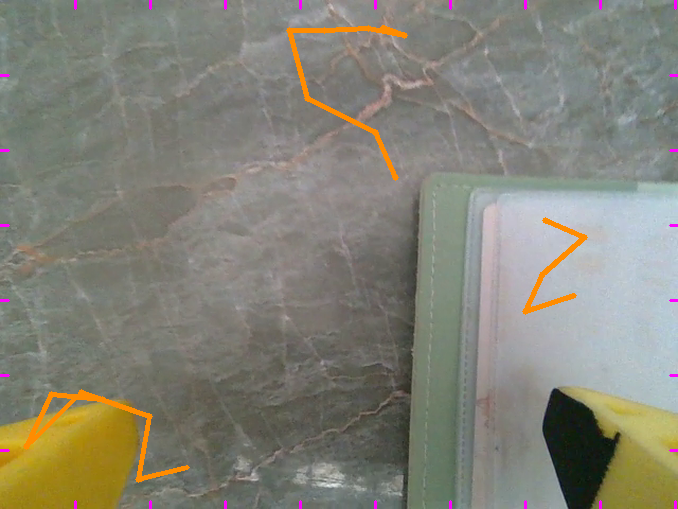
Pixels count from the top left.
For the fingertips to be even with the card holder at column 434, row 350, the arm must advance 2.6 centimetres.
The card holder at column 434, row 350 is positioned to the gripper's right.
